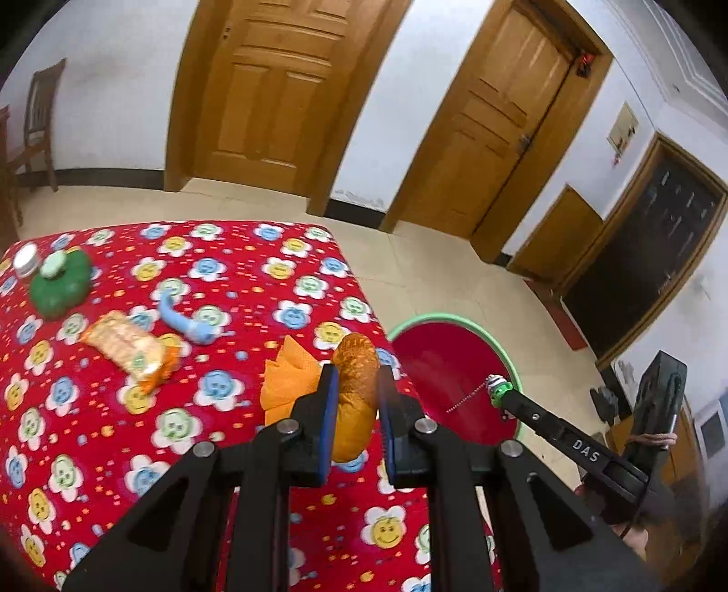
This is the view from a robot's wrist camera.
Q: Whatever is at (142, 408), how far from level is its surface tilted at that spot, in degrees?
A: 0 degrees.
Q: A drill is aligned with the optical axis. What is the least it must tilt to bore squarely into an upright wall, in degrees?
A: 40 degrees.
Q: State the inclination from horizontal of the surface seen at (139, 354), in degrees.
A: 3 degrees.
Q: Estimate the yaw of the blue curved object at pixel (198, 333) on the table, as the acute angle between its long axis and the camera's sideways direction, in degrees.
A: 21 degrees.
